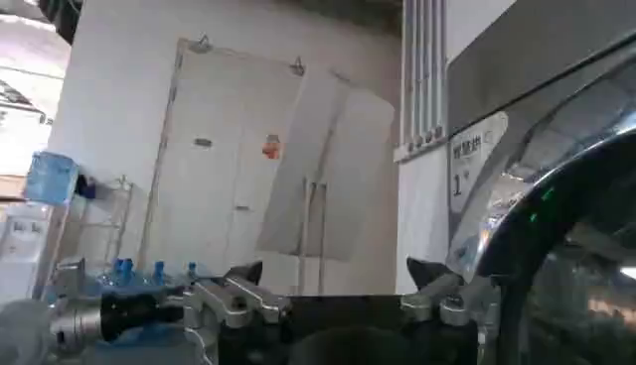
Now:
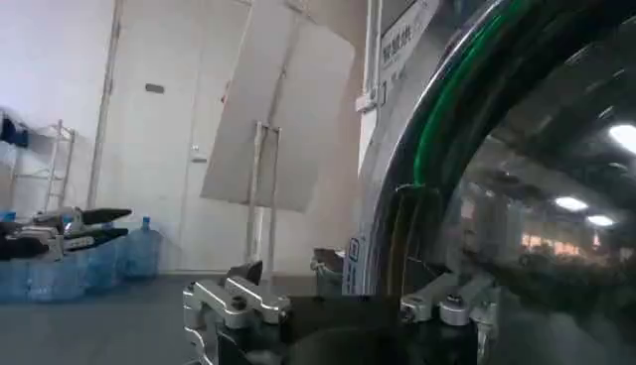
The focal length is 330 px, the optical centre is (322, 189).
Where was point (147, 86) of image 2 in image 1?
[196, 141]
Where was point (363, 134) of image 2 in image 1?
[402, 183]
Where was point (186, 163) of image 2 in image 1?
[230, 211]
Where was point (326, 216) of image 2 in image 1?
[364, 263]
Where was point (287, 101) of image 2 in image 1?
[334, 159]
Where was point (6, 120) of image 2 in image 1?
[80, 175]
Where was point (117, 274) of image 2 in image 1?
hidden
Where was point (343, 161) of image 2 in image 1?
[379, 207]
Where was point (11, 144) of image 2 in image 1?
[81, 196]
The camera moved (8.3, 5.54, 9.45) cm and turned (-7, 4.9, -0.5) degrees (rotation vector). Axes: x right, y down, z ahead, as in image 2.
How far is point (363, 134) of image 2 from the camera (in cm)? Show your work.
In image 1: (402, 183)
Lens distortion: small
Corrected for the turn = (402, 183) rotated by (7, -4.9, 0.5) degrees = (373, 143)
Disparity in x = 373 - 363 = 10 px
Pixels from centre = 373 - 322 = 51 px
Depth = (focal length * move right - pixels from centre * move ahead) / disparity = (330 * 8.3 - 51 * 9.45) / 10 = (2739 - 481.95) / 10 = 2257.05 / 10 = 225.7 cm
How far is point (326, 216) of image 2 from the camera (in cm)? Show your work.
In image 1: (364, 263)
Lens distortion: small
Corrected for the turn = (364, 263) rotated by (7, -4.9, 0.5) degrees = (335, 221)
Disparity in x = 335 - 326 = 9 px, too small to triangulate
Depth: about 302.8 cm
